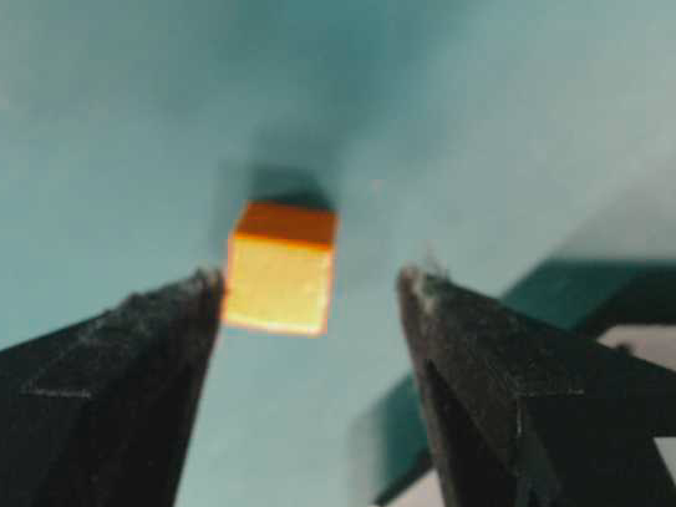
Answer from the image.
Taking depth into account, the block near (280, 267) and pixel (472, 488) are 0.09 metres apart.
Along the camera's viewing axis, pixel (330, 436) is 0.26 metres out.
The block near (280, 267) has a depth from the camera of 0.20 metres.
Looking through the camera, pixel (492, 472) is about 0.12 metres away.
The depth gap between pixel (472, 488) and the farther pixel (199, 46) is 0.09 metres.
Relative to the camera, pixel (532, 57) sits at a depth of 0.21 metres.
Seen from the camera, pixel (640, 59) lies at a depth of 0.21 metres.
